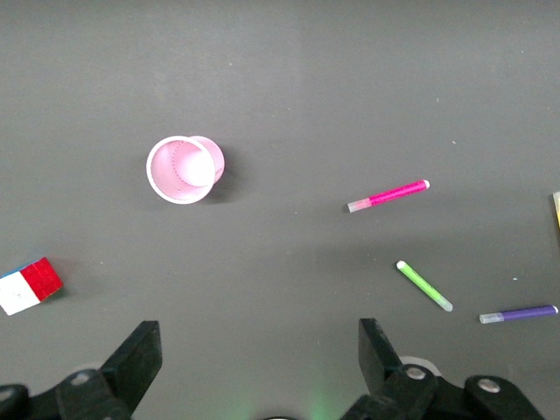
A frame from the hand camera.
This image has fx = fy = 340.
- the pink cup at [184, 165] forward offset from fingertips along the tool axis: 0.381 m
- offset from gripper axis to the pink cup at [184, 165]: 0.146 m left / 0.105 m up
